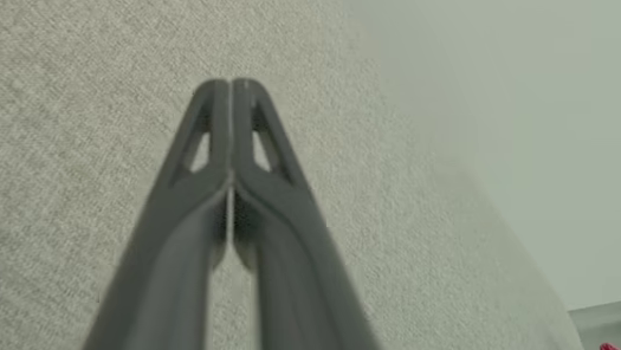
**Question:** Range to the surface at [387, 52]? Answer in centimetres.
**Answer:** 85.1 cm

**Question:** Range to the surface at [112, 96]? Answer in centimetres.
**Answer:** 19.3 cm

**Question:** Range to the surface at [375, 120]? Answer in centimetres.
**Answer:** 38.6 cm

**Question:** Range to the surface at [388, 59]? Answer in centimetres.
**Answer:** 86.2 cm

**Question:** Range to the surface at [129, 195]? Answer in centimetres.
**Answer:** 19.0 cm

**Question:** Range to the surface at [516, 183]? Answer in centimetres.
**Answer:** 104.9 cm

